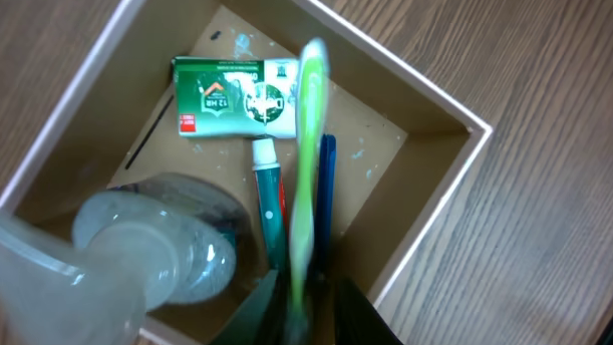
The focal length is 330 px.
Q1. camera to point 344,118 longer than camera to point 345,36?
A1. yes

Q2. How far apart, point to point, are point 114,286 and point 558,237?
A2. ~13.7in

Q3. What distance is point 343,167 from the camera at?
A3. ~10.6in

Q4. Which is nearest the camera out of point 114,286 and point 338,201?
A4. point 114,286

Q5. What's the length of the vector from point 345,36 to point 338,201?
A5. ~5.5in

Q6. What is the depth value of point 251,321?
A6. ~2.5in

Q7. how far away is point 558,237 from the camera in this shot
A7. ~11.5in

